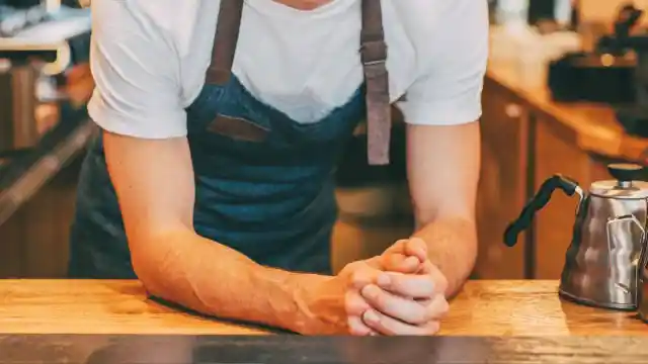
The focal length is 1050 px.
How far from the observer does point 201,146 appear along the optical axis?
153cm

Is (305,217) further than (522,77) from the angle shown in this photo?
No

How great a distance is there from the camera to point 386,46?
1387 mm

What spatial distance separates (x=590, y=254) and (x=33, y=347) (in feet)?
2.08

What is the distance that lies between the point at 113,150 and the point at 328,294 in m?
0.36

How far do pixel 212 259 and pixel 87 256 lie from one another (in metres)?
0.57

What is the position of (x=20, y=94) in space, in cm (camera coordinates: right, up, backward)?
(-70, 20, -242)

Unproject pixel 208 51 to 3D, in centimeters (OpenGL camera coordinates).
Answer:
(-15, 17, -135)

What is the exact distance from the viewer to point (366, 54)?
139cm

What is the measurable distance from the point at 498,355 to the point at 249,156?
0.70 m

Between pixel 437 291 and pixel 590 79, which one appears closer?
pixel 437 291

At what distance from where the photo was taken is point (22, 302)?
4.04 ft

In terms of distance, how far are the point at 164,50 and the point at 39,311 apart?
348 mm

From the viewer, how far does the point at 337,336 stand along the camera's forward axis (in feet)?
3.29

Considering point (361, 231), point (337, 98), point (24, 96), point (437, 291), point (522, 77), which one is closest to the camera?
point (437, 291)

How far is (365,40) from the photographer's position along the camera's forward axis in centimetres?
138

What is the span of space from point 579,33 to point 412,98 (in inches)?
76.8

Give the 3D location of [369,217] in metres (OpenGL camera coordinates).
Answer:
(0.19, -0.15, -4.38)

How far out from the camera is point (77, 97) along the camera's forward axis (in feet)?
9.64

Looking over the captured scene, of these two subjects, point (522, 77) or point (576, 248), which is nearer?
point (576, 248)

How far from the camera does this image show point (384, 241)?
4.22 meters

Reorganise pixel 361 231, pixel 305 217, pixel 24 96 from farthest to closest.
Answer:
pixel 361 231 > pixel 24 96 > pixel 305 217

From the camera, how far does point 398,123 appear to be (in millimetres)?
3598
